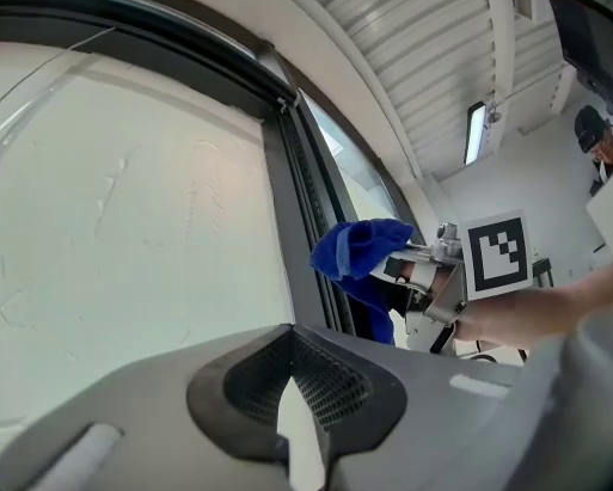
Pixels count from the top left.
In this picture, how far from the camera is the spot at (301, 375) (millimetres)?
~95 mm

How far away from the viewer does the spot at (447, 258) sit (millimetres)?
~140 mm

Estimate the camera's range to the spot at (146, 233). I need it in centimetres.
~14.1 cm

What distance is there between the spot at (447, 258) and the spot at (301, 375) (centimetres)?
~14.9 cm

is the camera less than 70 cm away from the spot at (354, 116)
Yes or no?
No

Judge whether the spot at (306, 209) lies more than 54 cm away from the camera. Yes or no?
No

